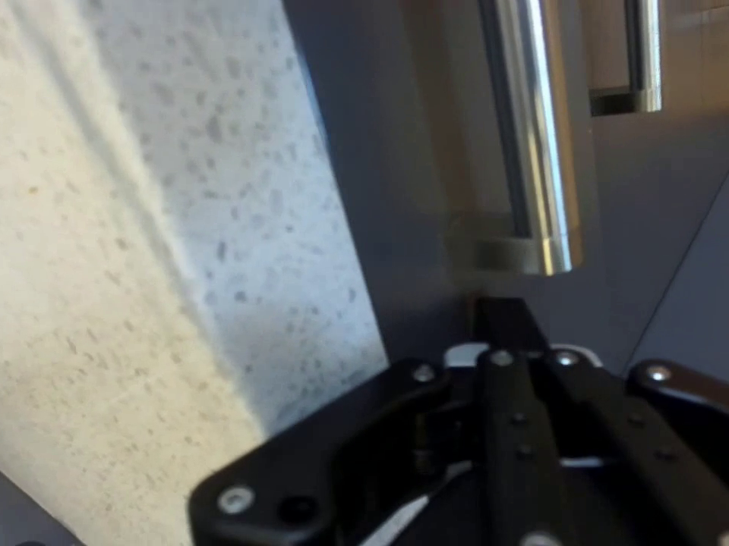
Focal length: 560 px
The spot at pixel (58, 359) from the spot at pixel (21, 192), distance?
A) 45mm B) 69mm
B
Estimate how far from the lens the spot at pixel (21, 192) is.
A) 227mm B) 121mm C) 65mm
B
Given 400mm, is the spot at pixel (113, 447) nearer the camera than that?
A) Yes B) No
A
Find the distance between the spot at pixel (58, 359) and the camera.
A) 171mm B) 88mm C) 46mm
A
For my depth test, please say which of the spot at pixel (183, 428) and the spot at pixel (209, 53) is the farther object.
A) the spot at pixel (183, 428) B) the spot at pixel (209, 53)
A
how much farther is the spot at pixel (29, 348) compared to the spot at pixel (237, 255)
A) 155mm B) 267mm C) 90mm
C
